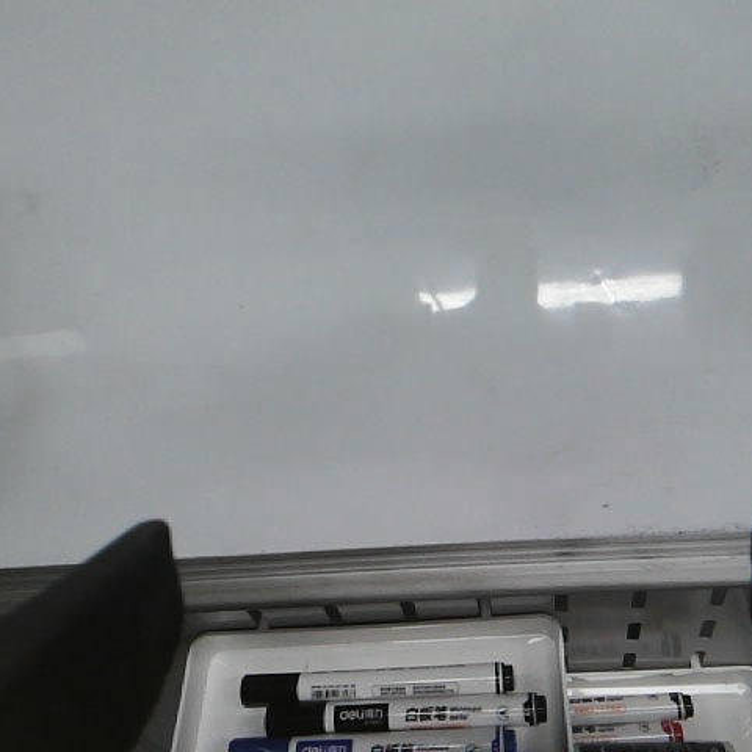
Input: Which of the whiteboard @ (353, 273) and the marker @ (478, 677) sits nearer to my fingertips?
Output: The whiteboard is closer.
